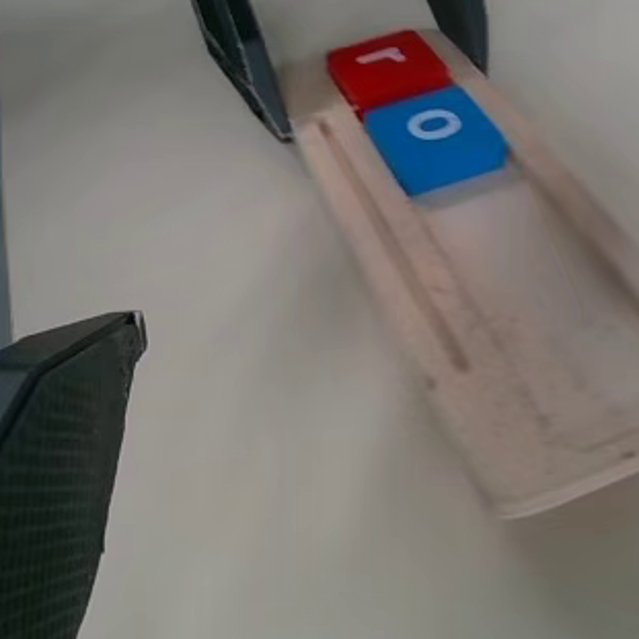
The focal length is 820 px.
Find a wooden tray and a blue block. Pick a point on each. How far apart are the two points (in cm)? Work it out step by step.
Wooden tray: at (545, 329), depth ≈ 17.7 cm
Blue block: at (434, 138), depth ≈ 22.5 cm
Offset in the image plane ≈ 5.4 cm
Depth offset = 22.5 − 17.7 = 4.8 cm
Total distance = √(offset in the image plane² + depth offset²) = √(5.4² + 4.8²) = 7.2 cm
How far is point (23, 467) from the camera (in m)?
0.07
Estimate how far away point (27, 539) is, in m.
0.07
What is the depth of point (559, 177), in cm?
21.2
